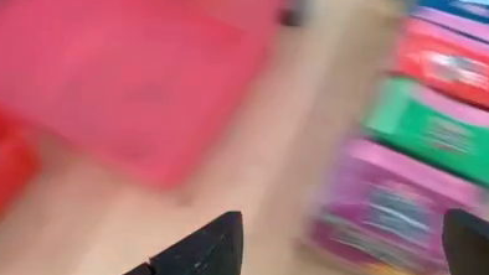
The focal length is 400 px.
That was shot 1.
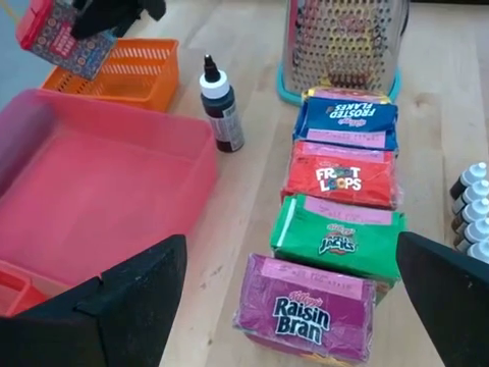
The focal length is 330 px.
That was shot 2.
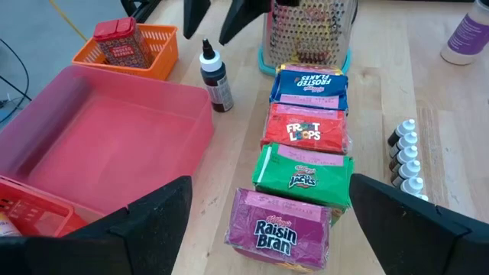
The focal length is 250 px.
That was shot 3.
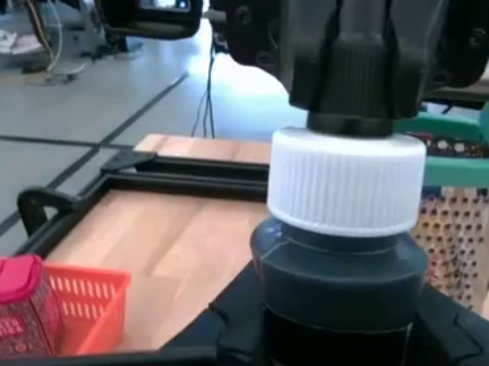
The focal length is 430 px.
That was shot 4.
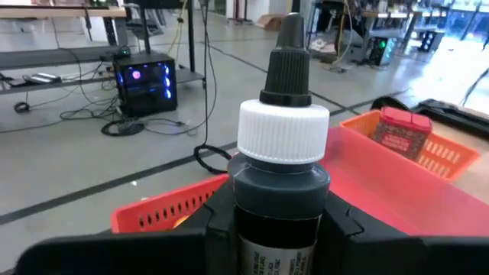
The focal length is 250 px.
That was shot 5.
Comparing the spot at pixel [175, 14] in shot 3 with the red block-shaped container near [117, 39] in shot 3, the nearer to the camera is the red block-shaped container near [117, 39] in shot 3.
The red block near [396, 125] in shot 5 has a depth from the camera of 33.4 centimeters.
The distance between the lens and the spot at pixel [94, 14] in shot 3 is 216.2 centimeters.
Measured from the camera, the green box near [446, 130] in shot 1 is 18.8 centimeters away.
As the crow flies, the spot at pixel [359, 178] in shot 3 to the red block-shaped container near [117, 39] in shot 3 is 42.6 centimeters.
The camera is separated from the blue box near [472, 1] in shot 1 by 22.6 centimeters.
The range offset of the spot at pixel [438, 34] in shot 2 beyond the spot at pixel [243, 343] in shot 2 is 17.9 centimeters.
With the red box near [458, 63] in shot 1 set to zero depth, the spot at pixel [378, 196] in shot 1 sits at -3.3 centimeters.
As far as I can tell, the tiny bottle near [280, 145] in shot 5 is 7.0 centimeters from the camera.
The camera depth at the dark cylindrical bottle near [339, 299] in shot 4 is 6.7 centimeters.
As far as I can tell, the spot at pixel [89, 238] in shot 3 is 5.7 centimeters from the camera.
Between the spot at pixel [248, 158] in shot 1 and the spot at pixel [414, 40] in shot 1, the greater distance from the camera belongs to the spot at pixel [248, 158] in shot 1.
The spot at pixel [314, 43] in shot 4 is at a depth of 7.0 centimeters.
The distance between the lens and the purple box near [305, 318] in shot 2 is 16.8 centimeters.
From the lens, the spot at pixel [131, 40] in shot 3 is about 40.0 centimeters away.
